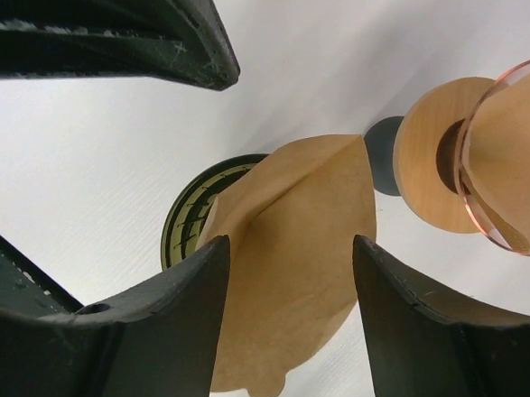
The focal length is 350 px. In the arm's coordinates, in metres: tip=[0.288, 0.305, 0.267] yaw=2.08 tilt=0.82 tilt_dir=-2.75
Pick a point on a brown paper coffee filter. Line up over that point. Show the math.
Brown paper coffee filter: at (520, 163)
Going straight down, the gripper lands at: (284, 233)
Offset right in the picture ≈ 0.177 m
Offset up in the picture ≈ 0.036 m
Picture right, in the arm's axes = (cos(yaw), sin(yaw)) = (cos(2.08), sin(2.08)) = (-0.487, 0.873)
Picture up, in the arm's axes = (-sin(yaw), cos(yaw)) = (-0.873, -0.487)
Move = offset right × picture right + offset up × picture up = 0.177 × (-0.487, 0.873) + 0.036 × (-0.873, -0.487) = (-0.118, 0.137) m
Goal = tip + move = (0.288, 0.305) + (-0.118, 0.137) = (0.170, 0.442) m
Length of the move = √((-0.118)² + 0.137²) = 0.181 m
Lined up already (within 0.02 m)? 0.181 ≥ 0.02, so no
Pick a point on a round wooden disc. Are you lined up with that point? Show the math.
Round wooden disc: at (448, 103)
Going straight down, the gripper lands at: (284, 233)
Offset right in the picture ≈ 0.135 m
Offset up in the picture ≈ 0.083 m
Picture right, in the arm's axes = (cos(yaw), sin(yaw)) = (cos(2.08), sin(2.08)) = (-0.487, 0.873)
Picture up, in the arm's axes = (-sin(yaw), cos(yaw)) = (-0.873, -0.487)
Move = offset right × picture right + offset up × picture up = 0.135 × (-0.487, 0.873) + 0.083 × (-0.873, -0.487) = (-0.138, 0.077) m
Goal = tip + move = (0.288, 0.305) + (-0.138, 0.077) = (0.150, 0.382) m
Length of the move = √((-0.138)² + 0.077²) = 0.158 m
Lined up (within 0.02 m)? 0.158 ≥ 0.02, so no
